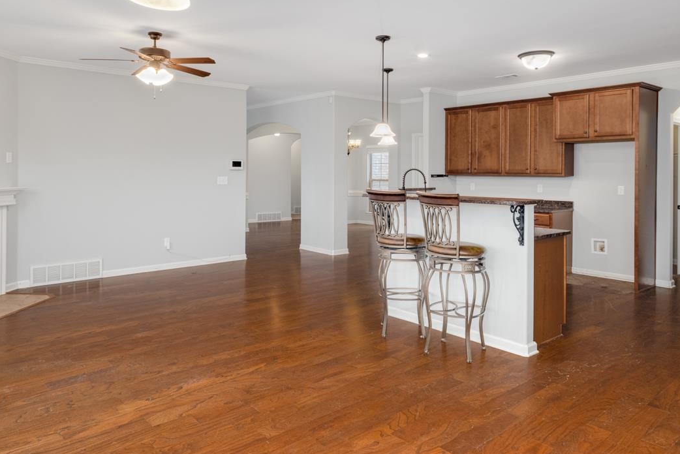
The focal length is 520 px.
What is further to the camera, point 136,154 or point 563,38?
point 136,154

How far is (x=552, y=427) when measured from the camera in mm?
2853

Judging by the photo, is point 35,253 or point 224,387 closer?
point 224,387

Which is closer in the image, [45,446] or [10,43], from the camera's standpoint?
[45,446]

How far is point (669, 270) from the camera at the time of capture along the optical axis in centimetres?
602

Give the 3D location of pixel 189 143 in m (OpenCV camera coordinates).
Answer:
(-2.04, -1.15, 7.07)

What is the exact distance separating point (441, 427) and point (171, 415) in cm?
146

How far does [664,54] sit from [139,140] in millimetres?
6120

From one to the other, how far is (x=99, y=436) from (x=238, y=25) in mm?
3199

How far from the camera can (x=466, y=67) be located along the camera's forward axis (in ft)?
19.9

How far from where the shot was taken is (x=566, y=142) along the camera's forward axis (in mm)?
6459

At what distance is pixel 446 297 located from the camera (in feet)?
14.1

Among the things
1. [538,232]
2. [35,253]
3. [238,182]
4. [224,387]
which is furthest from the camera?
[238,182]

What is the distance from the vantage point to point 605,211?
6425 mm

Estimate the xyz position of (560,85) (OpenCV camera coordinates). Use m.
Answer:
(2.89, -1.87, 6.69)

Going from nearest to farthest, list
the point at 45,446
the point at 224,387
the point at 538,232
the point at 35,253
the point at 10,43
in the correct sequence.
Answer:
the point at 45,446, the point at 224,387, the point at 538,232, the point at 10,43, the point at 35,253

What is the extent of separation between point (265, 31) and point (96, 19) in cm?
139

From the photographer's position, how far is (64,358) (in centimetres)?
383

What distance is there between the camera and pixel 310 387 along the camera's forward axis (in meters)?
3.36

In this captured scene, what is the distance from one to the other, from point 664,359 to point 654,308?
5.05ft

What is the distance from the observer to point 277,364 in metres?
3.71

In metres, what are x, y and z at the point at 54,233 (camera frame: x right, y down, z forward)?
(-3.30, 0.05, 6.13)

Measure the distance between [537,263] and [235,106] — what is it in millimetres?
5000
